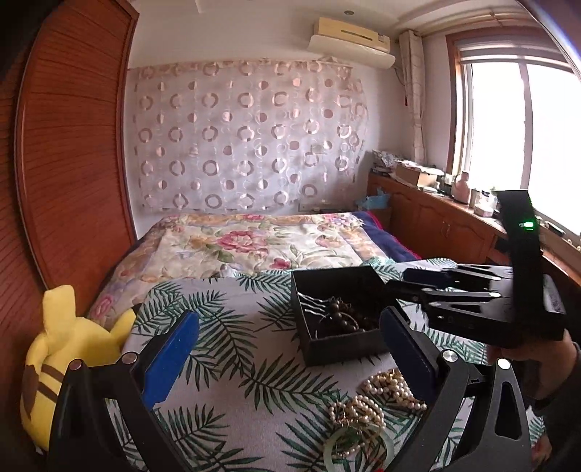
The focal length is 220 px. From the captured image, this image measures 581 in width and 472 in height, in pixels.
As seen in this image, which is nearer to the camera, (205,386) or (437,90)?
(205,386)

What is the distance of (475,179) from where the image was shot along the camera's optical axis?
1248mm

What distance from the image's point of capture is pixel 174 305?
319 mm

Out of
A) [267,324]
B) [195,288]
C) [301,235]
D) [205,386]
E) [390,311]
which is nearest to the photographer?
[390,311]

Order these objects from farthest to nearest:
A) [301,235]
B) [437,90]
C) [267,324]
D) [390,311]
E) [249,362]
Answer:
1. [437,90]
2. [301,235]
3. [267,324]
4. [249,362]
5. [390,311]

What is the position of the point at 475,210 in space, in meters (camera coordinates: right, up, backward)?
(1.242, 0.245, -1.101)

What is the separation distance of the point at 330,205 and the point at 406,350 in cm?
225.3

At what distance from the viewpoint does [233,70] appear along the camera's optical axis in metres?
1.487

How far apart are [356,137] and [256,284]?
210.5 cm

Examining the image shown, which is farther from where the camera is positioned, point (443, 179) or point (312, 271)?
point (443, 179)

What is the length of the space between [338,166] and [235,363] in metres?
2.146

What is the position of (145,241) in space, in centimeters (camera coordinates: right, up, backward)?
(-80.2, 3.2, -105.4)

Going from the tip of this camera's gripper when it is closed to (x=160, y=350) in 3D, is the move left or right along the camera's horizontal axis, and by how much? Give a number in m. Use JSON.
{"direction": "left", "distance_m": 0.050}

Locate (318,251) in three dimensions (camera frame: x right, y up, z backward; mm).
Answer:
(138, -22, -1089)

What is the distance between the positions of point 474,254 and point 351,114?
1670 millimetres

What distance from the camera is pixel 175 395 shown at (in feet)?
0.608

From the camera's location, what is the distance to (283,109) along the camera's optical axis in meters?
1.757

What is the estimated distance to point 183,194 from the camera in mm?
1918

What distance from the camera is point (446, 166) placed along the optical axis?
158.2 cm

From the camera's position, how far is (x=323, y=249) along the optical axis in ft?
3.639

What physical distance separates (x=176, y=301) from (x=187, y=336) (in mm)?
272

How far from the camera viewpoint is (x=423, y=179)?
5.060 feet

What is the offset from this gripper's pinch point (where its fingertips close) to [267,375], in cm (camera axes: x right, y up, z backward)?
(-2.5, -11.3, -9.7)

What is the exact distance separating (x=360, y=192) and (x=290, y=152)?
861 millimetres

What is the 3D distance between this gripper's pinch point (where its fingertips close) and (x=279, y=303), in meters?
0.216

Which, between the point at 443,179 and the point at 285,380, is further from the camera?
the point at 443,179

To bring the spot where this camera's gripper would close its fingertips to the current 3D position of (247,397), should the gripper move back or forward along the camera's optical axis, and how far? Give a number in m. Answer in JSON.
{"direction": "forward", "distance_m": 0.068}
